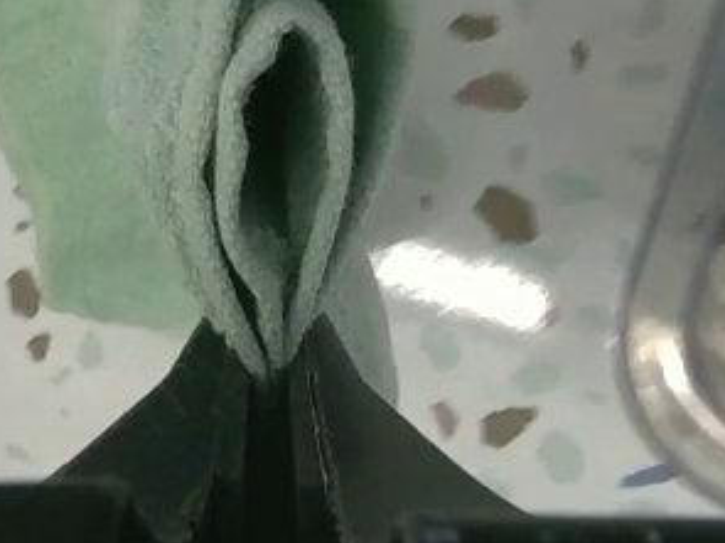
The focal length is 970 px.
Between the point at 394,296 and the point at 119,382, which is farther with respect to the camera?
the point at 119,382

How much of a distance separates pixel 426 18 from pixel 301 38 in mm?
185

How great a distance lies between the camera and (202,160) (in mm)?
109

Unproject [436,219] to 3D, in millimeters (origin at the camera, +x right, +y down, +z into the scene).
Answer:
(23, -17, 308)

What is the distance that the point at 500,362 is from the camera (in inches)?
12.53

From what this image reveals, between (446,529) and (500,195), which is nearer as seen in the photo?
(446,529)

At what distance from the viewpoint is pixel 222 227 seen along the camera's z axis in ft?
0.366

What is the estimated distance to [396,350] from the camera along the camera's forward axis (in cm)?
32.5

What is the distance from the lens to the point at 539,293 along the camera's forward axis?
0.309m

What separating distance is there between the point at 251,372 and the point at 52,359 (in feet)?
0.872

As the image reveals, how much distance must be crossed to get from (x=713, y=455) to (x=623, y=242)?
0.242 feet

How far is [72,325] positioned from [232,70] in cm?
26.3

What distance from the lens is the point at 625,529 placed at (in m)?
0.035

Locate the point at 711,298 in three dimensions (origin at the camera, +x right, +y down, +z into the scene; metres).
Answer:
(0.103, 0.008, 0.298)

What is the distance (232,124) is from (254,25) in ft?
0.038

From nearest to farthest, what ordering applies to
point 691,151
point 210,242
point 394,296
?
point 210,242 < point 691,151 < point 394,296

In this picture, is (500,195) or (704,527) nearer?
(704,527)

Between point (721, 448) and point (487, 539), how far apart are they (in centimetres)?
30.0

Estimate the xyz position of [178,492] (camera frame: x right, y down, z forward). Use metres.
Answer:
(-0.015, 0.017, 0.076)

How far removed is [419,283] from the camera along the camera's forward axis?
316mm

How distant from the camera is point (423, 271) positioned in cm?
31.4

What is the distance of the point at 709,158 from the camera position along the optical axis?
28.5cm

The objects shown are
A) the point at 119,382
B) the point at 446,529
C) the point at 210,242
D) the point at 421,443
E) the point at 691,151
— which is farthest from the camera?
the point at 119,382
